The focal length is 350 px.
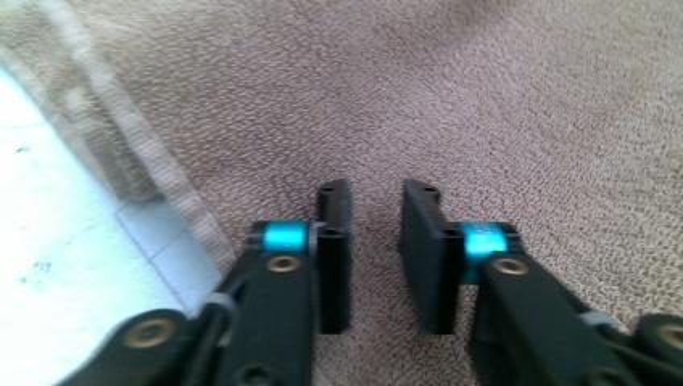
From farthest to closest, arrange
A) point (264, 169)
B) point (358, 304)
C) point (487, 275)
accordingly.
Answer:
point (264, 169) > point (358, 304) > point (487, 275)

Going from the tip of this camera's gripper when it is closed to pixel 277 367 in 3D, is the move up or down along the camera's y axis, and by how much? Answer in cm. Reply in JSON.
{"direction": "down", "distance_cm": 1.8}

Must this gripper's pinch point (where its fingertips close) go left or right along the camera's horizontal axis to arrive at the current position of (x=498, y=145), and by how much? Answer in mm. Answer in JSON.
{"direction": "right", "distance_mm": 48}

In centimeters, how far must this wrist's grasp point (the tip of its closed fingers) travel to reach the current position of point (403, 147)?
2.5

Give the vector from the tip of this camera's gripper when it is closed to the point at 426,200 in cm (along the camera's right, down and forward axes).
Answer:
(1.1, -0.5, -2.4)

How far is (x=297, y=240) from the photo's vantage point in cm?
8.1

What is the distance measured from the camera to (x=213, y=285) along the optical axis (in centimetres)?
10.2

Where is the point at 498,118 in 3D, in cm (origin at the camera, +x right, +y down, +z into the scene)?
(6.1, -2.9, 13.4)

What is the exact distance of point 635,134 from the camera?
0.127 metres

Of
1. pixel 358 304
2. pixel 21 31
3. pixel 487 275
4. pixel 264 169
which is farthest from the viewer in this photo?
pixel 21 31

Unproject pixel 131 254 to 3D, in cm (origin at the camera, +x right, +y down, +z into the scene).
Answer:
(-7.0, 2.1, 11.7)

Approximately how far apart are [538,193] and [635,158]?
39mm

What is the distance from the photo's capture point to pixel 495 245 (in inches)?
3.00

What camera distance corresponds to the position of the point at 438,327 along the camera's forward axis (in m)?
0.078

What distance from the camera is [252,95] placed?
12.8 centimetres

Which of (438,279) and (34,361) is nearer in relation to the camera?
(438,279)

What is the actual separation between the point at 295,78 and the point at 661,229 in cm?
13.5

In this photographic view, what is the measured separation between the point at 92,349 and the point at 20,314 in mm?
29

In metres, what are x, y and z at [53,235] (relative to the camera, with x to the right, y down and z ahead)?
(-0.101, 0.015, 0.122)

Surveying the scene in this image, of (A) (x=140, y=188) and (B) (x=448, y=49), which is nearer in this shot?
(A) (x=140, y=188)

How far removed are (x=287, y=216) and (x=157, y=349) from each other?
0.053 m

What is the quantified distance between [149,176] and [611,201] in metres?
0.150

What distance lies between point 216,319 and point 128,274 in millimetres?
71

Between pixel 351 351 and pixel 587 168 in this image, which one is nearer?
pixel 351 351

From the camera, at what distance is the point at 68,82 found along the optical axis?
0.131 meters

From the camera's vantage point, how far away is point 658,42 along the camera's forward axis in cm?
14.6

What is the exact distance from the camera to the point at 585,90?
0.449 feet
